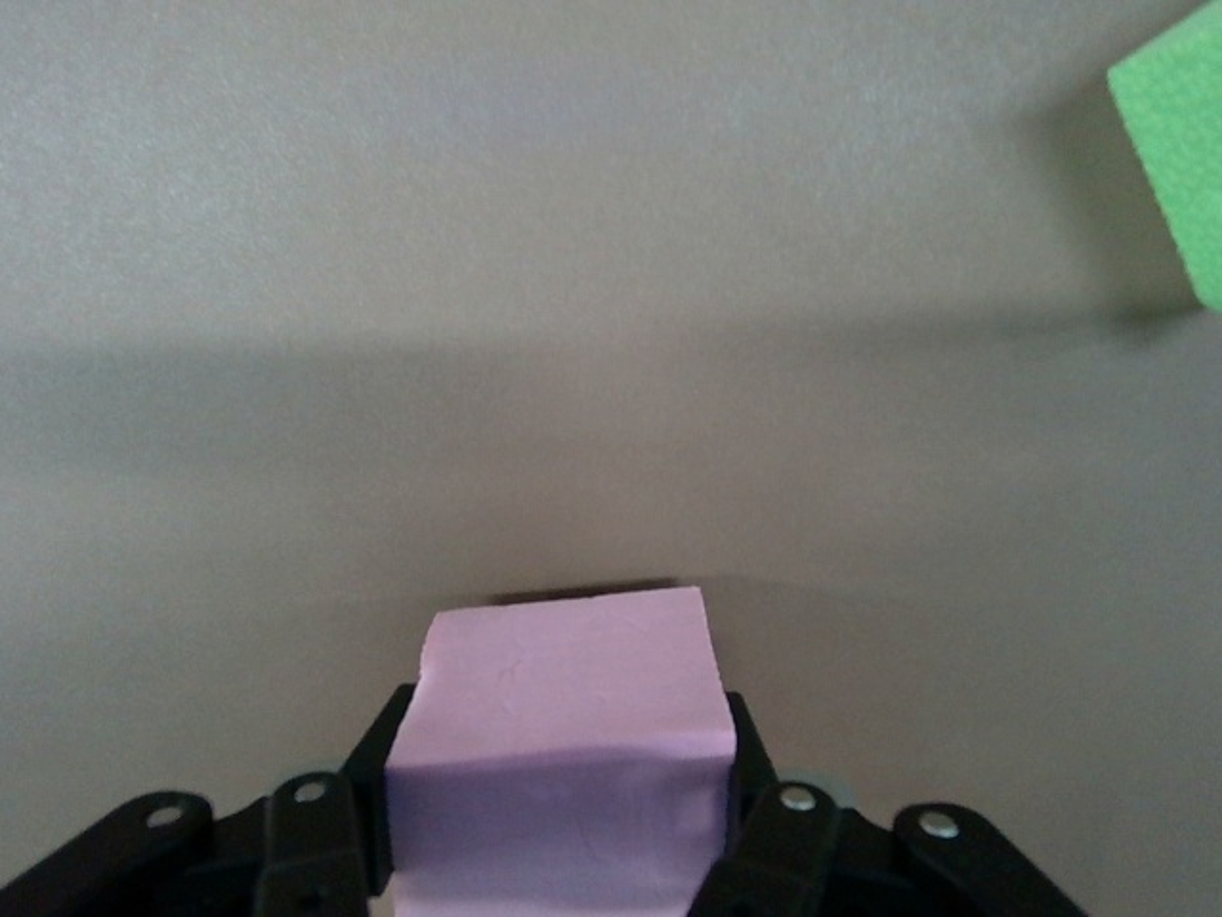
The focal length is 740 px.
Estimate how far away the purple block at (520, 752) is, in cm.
12.0
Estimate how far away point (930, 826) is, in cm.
10.4
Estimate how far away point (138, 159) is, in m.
0.158
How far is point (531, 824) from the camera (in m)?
0.117
